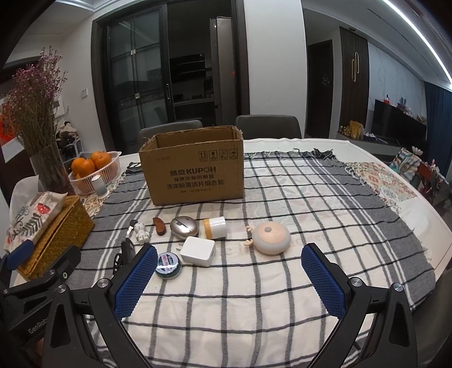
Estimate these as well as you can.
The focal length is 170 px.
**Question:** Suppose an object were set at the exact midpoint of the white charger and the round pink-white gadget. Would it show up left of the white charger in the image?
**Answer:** no

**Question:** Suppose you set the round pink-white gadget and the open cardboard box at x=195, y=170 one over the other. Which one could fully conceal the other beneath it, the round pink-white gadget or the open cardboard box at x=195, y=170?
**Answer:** the open cardboard box

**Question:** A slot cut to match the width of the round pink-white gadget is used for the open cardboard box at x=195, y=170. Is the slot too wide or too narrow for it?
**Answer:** too narrow

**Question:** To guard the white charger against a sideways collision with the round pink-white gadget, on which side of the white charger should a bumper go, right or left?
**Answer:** right

